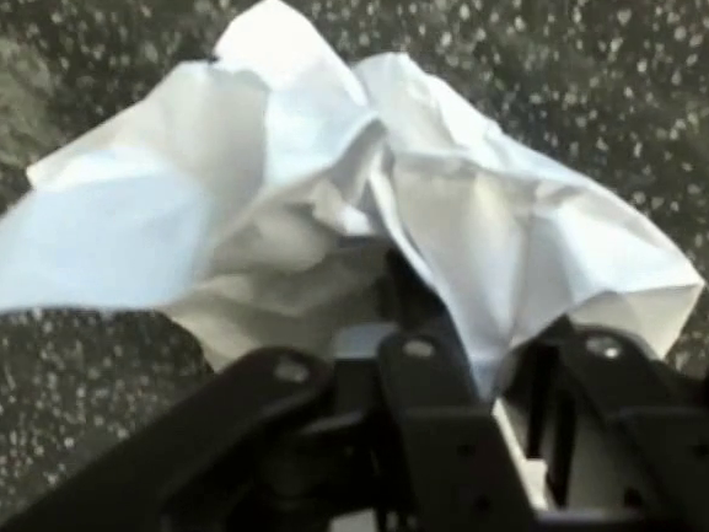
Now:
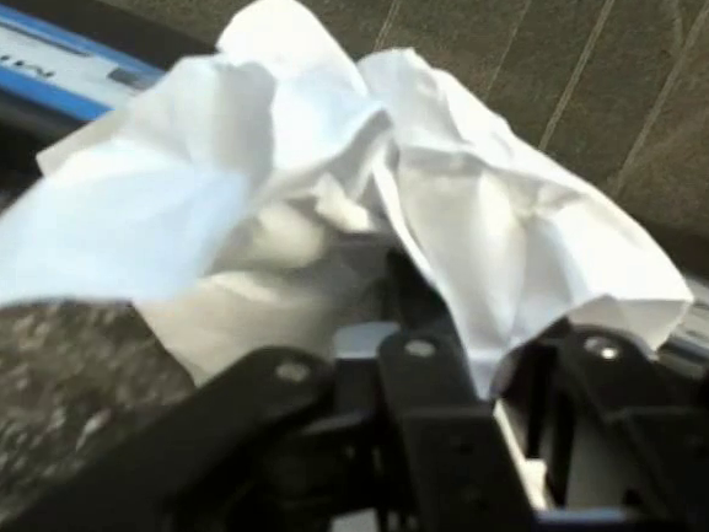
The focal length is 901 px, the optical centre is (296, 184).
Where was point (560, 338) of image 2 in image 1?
on the gripper
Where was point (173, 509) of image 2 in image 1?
on the gripper
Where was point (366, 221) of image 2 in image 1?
moved
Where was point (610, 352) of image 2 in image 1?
on the gripper
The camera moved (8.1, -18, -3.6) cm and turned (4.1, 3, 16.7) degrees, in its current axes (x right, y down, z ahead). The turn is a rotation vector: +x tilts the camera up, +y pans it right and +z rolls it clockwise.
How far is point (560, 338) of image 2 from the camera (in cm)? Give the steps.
Same point in image 1: it moves with the camera, so can't triangulate
Depth ≈ 13.5 cm
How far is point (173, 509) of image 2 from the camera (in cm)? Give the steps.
Same point in image 1: it moves with the camera, so can't triangulate
Depth ≈ 9.4 cm
